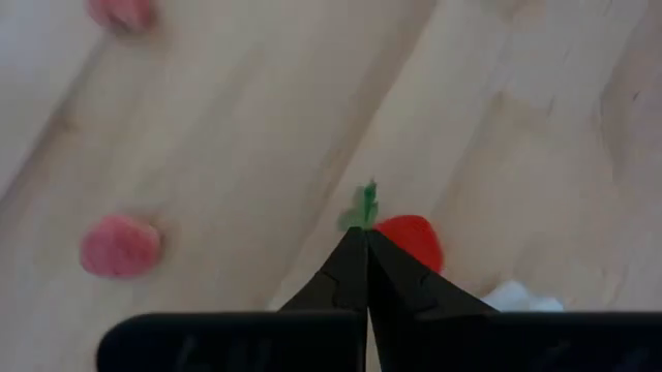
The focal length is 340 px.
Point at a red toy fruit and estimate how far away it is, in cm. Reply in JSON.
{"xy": [120, 248], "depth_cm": 14.7}
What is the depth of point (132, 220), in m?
0.16
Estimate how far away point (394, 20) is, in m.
0.17
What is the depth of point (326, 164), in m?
0.17
